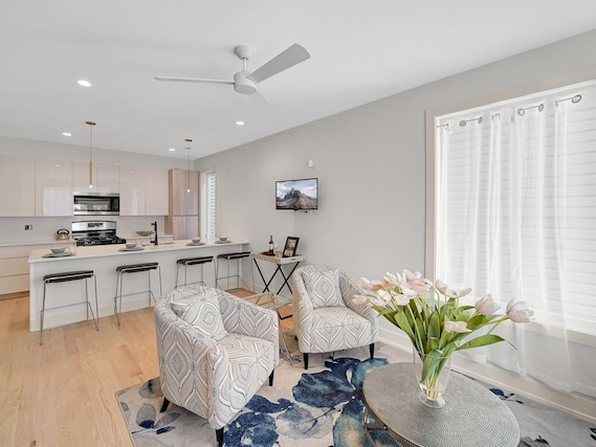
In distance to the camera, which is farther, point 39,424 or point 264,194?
point 264,194

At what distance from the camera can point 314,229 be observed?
4051 millimetres

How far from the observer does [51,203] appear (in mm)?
5133

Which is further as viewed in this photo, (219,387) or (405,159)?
(405,159)

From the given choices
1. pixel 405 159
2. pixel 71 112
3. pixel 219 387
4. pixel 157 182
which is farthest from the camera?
pixel 157 182

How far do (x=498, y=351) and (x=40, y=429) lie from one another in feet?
11.5

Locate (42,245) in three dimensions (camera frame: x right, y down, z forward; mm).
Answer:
(-4569, 393, 5062)

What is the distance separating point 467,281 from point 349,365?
1370 millimetres

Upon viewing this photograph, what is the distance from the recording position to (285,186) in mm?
4304

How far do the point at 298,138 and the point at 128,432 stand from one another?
374 centimetres

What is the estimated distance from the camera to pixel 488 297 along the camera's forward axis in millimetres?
1284

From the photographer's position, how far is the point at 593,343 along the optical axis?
203 cm

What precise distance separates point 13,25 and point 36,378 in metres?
2.80

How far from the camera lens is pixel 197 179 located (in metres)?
6.79

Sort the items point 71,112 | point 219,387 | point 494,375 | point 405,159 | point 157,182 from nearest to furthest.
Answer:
1. point 219,387
2. point 494,375
3. point 405,159
4. point 71,112
5. point 157,182

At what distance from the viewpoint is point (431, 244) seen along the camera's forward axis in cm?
280

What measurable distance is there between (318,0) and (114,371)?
3.40 m

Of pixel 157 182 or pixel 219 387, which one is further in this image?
pixel 157 182

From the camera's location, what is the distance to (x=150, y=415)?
207 cm

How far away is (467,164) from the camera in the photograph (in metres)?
2.65

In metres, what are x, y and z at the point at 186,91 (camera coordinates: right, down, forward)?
(-1.18, -1.40, 3.01)

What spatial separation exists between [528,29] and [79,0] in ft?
9.74

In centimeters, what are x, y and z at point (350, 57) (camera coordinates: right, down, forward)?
(43, -138, 236)
